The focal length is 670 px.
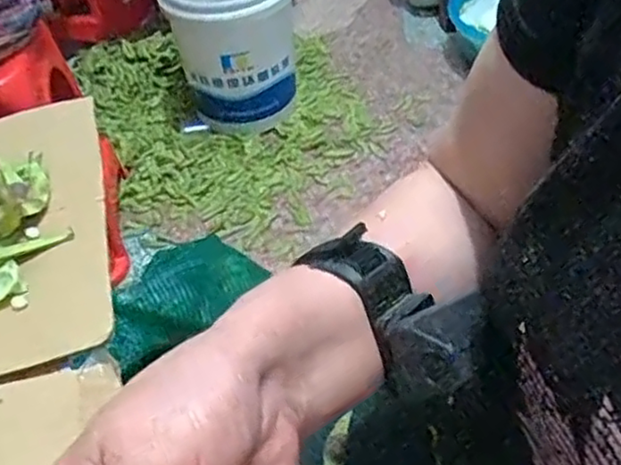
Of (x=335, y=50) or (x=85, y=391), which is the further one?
(x=335, y=50)

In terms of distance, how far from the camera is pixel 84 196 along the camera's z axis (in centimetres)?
54.5

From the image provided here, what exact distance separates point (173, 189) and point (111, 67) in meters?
0.444

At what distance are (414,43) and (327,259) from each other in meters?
1.639

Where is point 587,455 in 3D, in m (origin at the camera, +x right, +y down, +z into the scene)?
(0.098, 0.079, 0.246)

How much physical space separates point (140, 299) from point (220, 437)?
730 millimetres

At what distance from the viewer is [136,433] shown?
0.203 m

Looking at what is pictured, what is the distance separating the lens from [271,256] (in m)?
1.334

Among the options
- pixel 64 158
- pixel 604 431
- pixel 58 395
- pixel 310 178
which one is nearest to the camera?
pixel 604 431

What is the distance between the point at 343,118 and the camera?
63.78 inches

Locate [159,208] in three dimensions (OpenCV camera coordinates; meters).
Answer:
(-0.324, -0.051, 1.432)

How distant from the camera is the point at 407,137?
155.4 cm

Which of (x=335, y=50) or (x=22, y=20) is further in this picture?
(x=335, y=50)

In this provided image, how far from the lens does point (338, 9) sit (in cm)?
200.2

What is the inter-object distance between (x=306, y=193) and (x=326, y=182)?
5.5 cm

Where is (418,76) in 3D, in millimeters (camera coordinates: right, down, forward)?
(277, -402, 1730)

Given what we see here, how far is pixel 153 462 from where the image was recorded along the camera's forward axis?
19.6cm

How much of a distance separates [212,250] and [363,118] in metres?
0.718

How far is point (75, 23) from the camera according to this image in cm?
187.8

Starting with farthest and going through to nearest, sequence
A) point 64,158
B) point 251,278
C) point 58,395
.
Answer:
point 251,278 → point 64,158 → point 58,395

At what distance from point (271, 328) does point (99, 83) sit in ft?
5.139

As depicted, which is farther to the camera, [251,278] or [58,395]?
[251,278]

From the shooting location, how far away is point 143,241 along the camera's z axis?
136.8 cm
